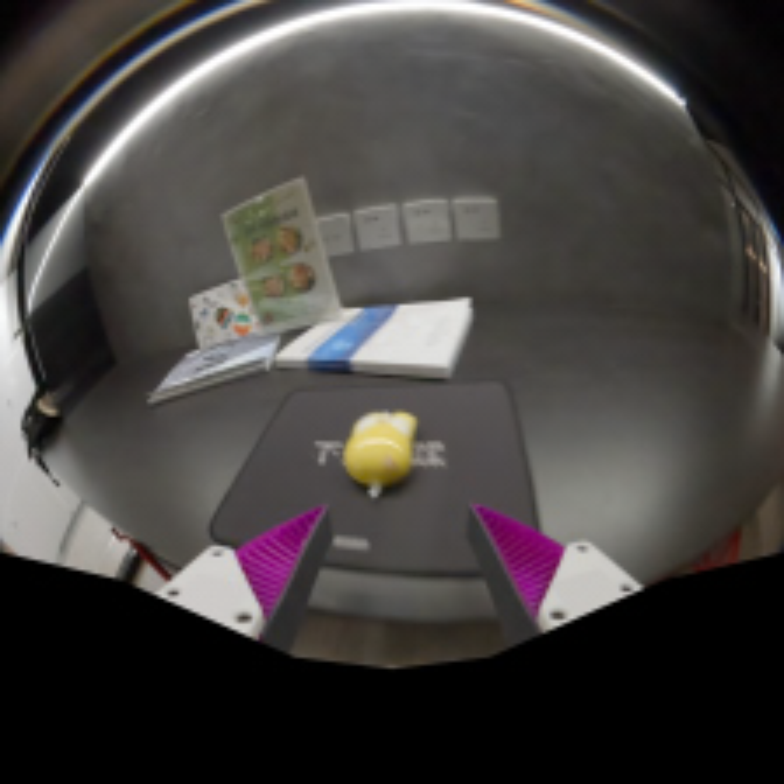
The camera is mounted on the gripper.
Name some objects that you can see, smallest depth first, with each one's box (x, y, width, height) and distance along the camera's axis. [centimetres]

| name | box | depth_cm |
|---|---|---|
| yellow toy | [343, 413, 73, 84] | 25.5 |
| black mouse pad | [210, 382, 329, 196] | 29.8 |
| white booklet | [276, 298, 196, 80] | 45.6 |
| white wall socket | [452, 196, 48, 46] | 53.2 |
| white wall socket | [402, 200, 50, 45] | 55.5 |
| white booklet | [224, 178, 116, 154] | 56.5 |
| white booklet | [147, 332, 133, 74] | 56.5 |
| white wall socket | [354, 203, 48, 49] | 57.6 |
| white wall socket | [318, 214, 36, 45] | 59.0 |
| white booklet | [189, 280, 73, 70] | 68.4 |

